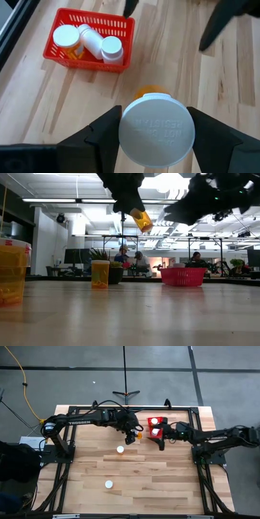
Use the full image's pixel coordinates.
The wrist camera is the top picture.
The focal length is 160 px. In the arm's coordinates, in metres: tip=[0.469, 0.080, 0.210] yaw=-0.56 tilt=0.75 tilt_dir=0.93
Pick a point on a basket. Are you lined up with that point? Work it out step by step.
Basket: at (87, 62)
Where the gripper would land if lowered straight down: (156, 115)
Offset right in the image ≈ -0.099 m
Offset up in the image ≈ 0.130 m
Image right, in the arm's axes = (cos(yaw), sin(yaw)) = (cos(-0.56), sin(-0.56)) = (0.847, -0.531)
Image up, in the arm's axes = (-sin(yaw), cos(yaw)) = (0.531, 0.847)
Move = offset right · image right + offset up · image up = -0.099 · (0.847, -0.531) + 0.130 · (0.531, 0.847) = (-0.015, 0.163) m
Goal = tip + move = (0.469, 0.080) + (-0.015, 0.163) = (0.454, 0.243) m
Distance to move = √((-0.015)² + 0.163²) = 0.164 m
Lined up (within 0.02 m)? 0.164 ≥ 0.02, so no
